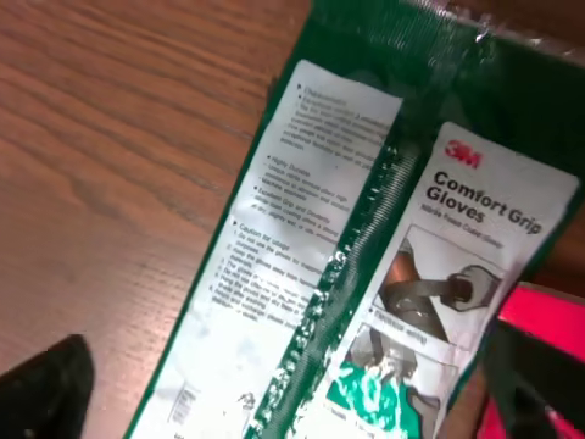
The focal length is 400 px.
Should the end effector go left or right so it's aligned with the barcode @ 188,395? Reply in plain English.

For the barcode @ 188,395, it's left.

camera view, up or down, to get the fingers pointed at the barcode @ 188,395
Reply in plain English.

Down, in the image.

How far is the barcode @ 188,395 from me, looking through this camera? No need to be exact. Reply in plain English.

The barcode @ 188,395 sits about 19 centimetres away.

